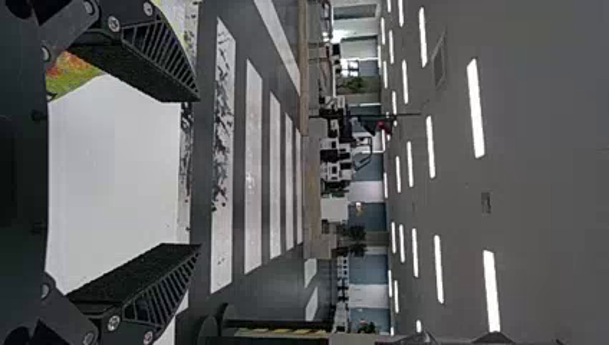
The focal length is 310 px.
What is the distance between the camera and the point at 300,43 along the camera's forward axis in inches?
269.03

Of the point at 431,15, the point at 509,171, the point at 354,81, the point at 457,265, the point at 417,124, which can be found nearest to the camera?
the point at 509,171

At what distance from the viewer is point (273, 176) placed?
4273 mm

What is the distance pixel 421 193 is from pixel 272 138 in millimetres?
4509

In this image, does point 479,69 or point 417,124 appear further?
point 417,124

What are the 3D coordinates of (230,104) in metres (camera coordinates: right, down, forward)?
(-0.719, -0.611, 2.845)

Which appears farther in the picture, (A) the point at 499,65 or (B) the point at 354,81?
(B) the point at 354,81

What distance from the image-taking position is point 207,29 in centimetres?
243.2

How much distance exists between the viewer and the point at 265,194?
12.712 feet

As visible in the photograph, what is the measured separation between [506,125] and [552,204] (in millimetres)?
1054

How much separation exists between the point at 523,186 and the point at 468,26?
2429mm

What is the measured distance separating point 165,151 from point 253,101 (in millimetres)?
3045

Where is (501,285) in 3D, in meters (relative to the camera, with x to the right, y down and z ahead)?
(2.125, 1.260, 3.413)

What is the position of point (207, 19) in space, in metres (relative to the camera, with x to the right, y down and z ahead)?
(-0.800, -1.193, 2.438)

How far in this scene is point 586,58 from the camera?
6.975ft

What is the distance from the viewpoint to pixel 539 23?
2.627m

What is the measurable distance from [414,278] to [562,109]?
7.089 metres

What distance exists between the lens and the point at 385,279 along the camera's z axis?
1411.6 centimetres

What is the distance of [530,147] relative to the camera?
2800 millimetres

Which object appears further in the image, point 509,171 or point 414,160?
point 414,160

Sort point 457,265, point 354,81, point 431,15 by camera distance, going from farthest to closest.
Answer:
point 354,81
point 431,15
point 457,265

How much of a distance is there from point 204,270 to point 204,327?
377mm

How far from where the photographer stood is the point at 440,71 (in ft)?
17.934
